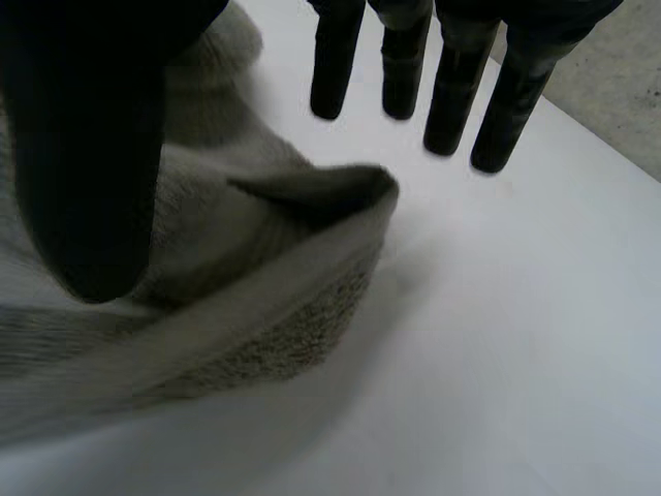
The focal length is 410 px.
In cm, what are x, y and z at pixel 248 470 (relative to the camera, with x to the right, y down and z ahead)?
(-2.6, 7.6, 13.6)

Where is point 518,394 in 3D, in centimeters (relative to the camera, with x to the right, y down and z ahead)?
(9.4, 7.3, 19.7)

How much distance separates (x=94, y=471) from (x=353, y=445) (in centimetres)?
8.6

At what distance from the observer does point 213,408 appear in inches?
5.75

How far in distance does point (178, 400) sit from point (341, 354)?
6.9 centimetres

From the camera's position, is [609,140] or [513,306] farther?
[609,140]

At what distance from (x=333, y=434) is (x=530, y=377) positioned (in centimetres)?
11.6

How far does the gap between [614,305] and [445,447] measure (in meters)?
0.193

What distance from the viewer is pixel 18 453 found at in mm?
122

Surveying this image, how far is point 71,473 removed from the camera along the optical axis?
0.122 meters

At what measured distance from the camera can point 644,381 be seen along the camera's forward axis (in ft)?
0.773

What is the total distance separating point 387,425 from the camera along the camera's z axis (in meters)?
0.163

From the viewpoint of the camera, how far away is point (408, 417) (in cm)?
16.9

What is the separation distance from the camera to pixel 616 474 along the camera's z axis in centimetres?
18.6

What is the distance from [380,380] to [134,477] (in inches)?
3.86

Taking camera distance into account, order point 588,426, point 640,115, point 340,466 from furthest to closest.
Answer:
point 640,115
point 588,426
point 340,466

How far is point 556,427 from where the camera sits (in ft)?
0.627

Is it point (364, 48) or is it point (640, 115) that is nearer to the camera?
point (364, 48)

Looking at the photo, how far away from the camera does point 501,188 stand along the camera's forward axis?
0.324 meters

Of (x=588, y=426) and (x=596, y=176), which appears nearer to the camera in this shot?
(x=588, y=426)

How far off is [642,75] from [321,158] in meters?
0.503

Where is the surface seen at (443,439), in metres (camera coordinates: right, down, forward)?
(0.049, 0.081, 0.168)

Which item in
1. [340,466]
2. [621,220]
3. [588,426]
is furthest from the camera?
[621,220]
